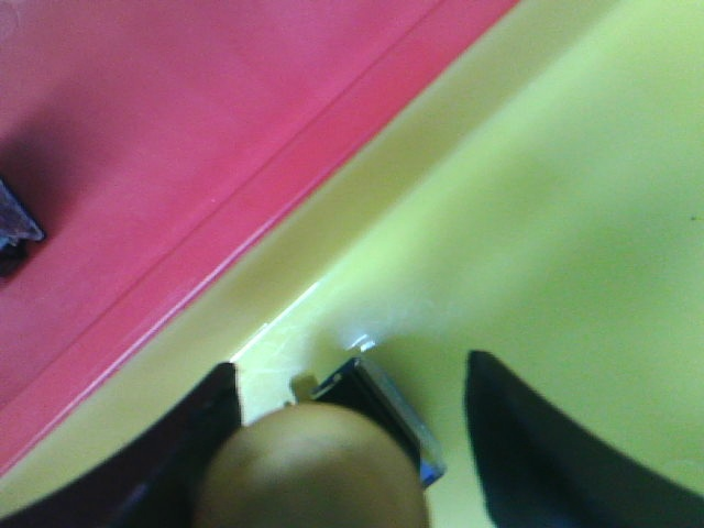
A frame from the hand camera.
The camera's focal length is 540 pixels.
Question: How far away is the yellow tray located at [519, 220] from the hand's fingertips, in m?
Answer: About 0.072 meters.

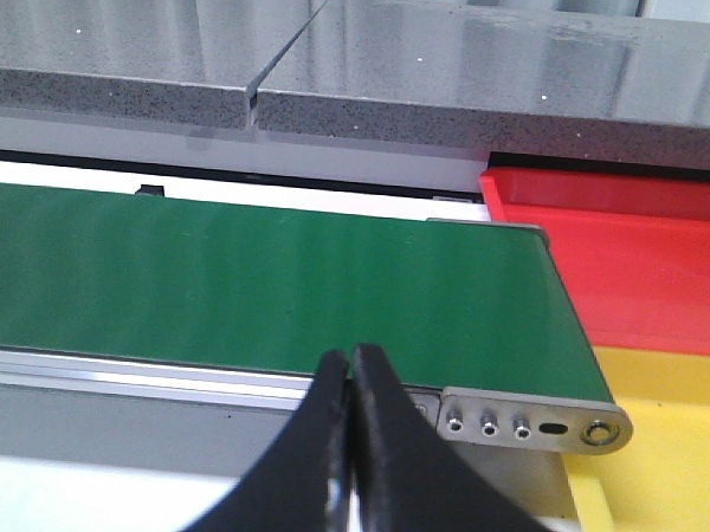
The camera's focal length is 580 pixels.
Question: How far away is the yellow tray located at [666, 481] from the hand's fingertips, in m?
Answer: About 0.258 meters.

